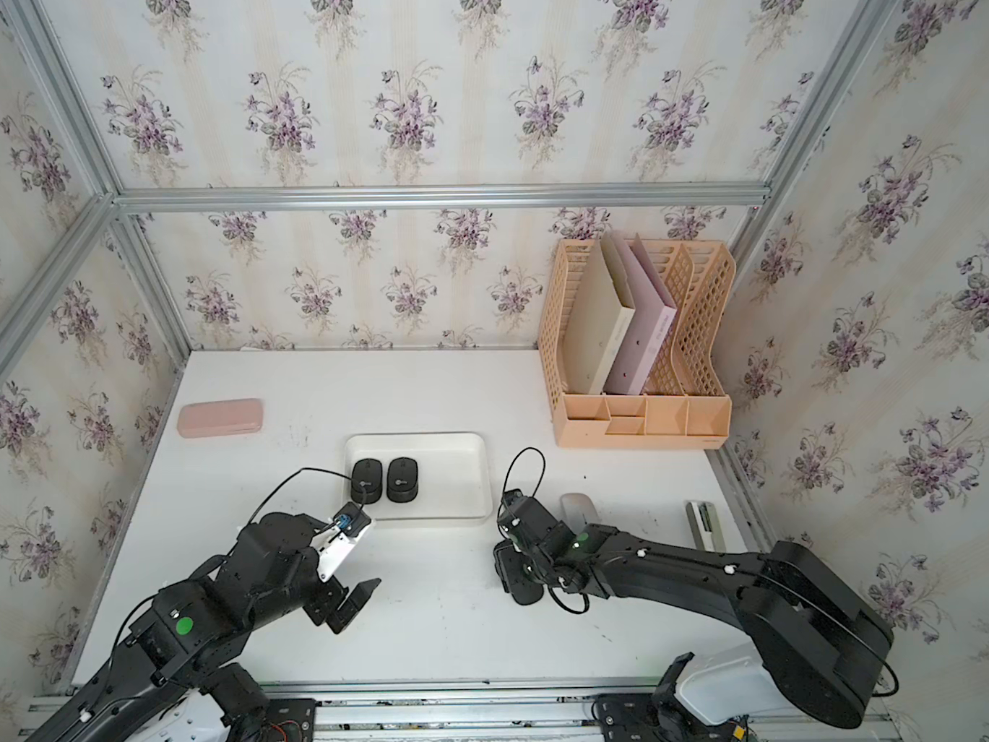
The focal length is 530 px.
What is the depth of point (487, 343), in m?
1.262
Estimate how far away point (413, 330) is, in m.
1.236
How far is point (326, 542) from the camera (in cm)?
59.9
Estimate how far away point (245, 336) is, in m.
1.238
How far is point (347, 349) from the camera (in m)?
1.263
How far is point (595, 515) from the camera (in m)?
0.943
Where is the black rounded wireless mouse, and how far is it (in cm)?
(402, 478), 97.0 cm
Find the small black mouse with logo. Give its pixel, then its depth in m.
(368, 479), 0.979 m
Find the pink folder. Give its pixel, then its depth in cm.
(655, 309), 89.4 cm
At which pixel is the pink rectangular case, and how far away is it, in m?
(230, 417), 1.079 m
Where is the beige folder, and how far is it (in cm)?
(599, 305), 102.5 cm
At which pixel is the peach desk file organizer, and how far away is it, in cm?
(684, 402), 102.4 cm
